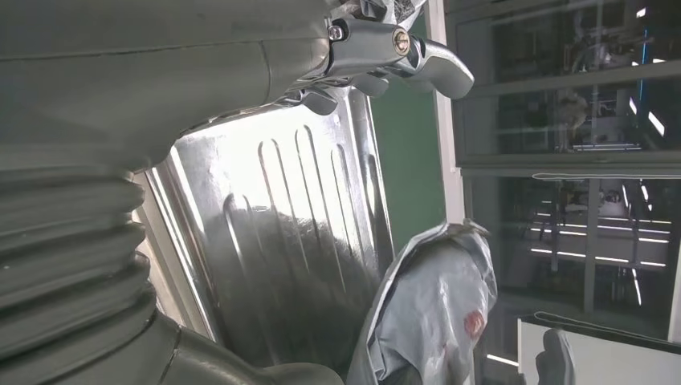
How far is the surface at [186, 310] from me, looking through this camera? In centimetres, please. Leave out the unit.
19.8
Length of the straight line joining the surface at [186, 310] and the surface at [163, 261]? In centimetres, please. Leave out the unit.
3.3
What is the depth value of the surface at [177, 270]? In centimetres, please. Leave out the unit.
19.2
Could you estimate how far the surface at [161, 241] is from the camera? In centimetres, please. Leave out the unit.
18.4
